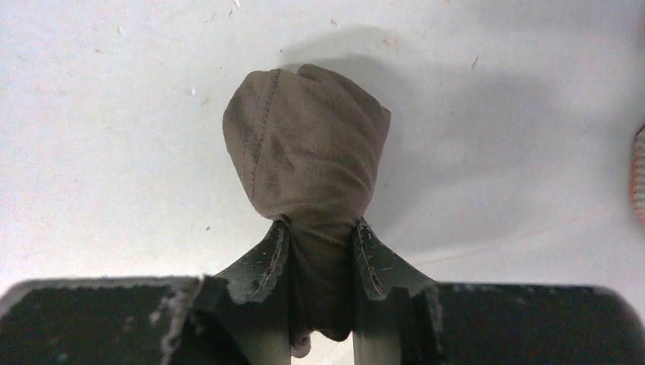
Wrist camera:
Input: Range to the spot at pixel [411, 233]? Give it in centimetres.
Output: 19.7cm
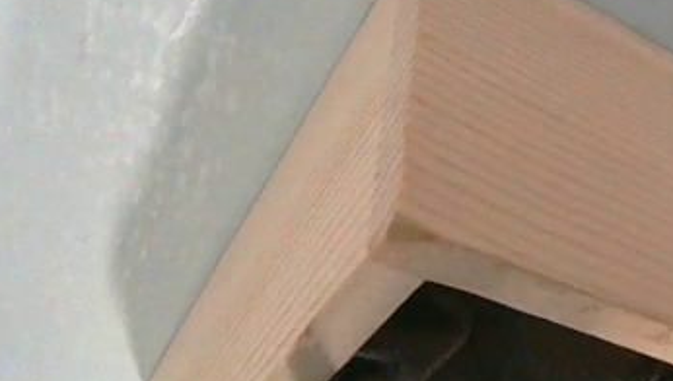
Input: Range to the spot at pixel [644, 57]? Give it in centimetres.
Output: 12.1cm
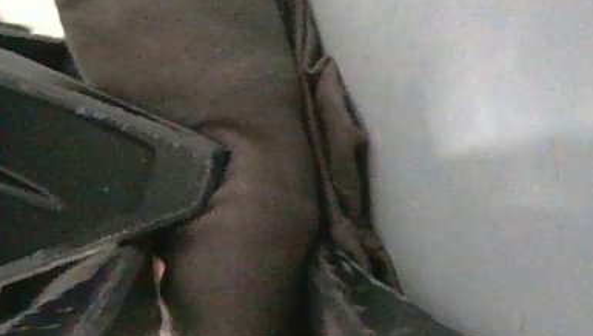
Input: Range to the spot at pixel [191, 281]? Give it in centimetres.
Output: 12.2cm
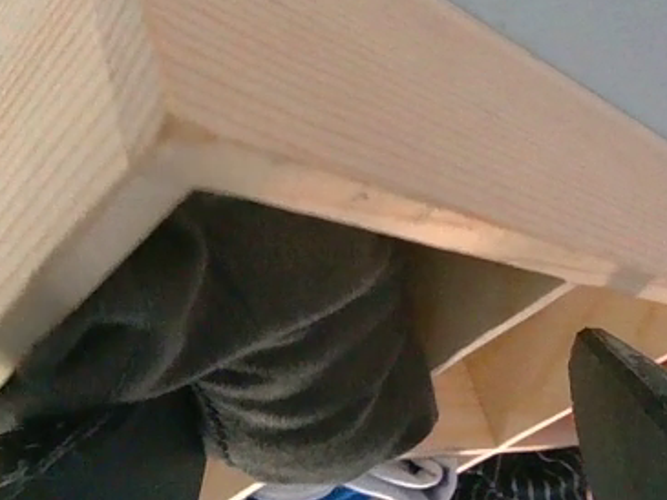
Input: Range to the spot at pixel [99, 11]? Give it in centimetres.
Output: 7.7cm
